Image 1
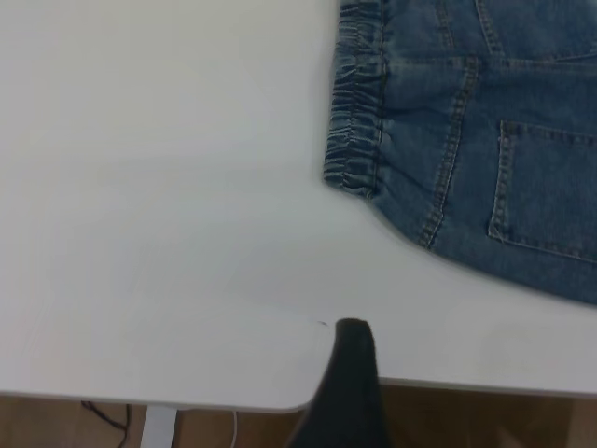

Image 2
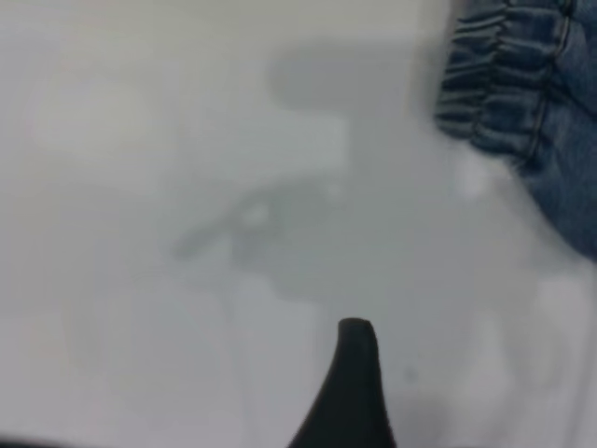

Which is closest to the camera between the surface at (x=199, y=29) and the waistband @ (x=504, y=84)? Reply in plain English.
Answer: the waistband @ (x=504, y=84)
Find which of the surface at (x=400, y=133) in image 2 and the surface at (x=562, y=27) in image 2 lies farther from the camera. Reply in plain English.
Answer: The surface at (x=400, y=133) in image 2 is the farther one.
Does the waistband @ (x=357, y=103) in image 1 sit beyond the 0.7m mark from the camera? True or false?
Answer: False
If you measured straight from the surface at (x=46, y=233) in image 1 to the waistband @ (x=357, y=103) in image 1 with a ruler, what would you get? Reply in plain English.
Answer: Close to 0.269m.
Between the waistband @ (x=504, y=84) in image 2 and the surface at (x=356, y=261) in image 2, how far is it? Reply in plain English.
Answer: 0.091m or so.
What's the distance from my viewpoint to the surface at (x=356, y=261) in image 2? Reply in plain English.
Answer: Around 0.246m.
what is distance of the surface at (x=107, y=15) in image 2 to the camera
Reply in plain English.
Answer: Somewhere near 0.245m.
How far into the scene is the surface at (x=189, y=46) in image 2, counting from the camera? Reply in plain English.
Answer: Looks like 0.242m.
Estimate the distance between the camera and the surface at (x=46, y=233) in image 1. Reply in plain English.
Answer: Approximately 0.442m.
